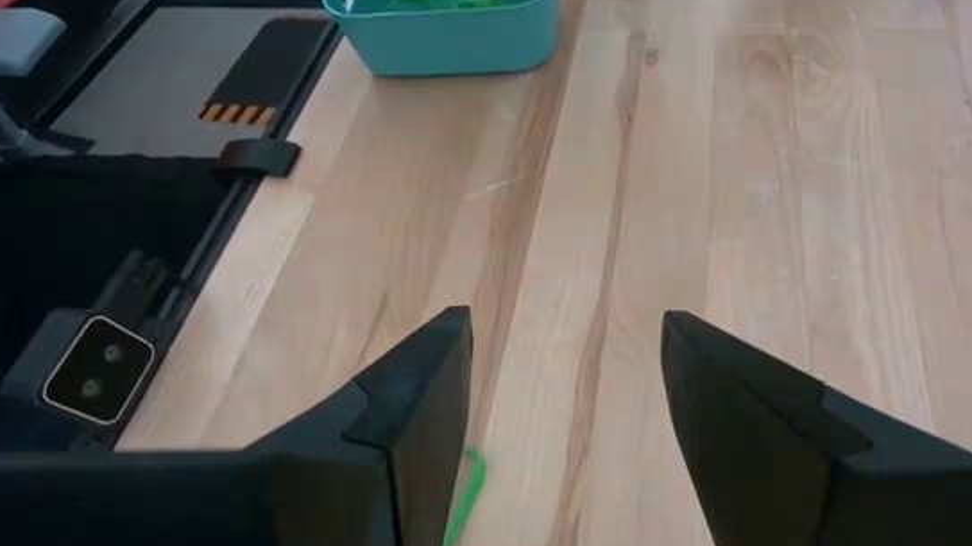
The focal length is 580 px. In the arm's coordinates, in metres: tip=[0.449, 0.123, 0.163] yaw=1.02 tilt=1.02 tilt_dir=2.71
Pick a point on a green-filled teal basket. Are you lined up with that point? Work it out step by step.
Green-filled teal basket: at (444, 15)
Where the gripper would land if it went straight down: (615, 512)
Offset right in the picture ~ -0.074 m
Offset up in the picture ~ 0.263 m
Picture right, in the arm's axes = (cos(yaw), sin(yaw)) = (cos(1.02), sin(1.02)) = (0.523, 0.852)
Picture up, in the arm's axes = (-sin(yaw), cos(yaw)) = (-0.852, 0.523)
Move = offset right * picture right + offset up * picture up = -0.074 * (0.523, 0.852) + 0.263 * (-0.852, 0.523) = (-0.263, 0.075) m
New position = tip + move = (0.449, 0.123) + (-0.263, 0.075) = (0.186, 0.198) m
Distance to move = sqrt((-0.263)**2 + 0.075**2) = 0.273 m
Lined up (within 0.02 m)? 0.273 >= 0.02, so no
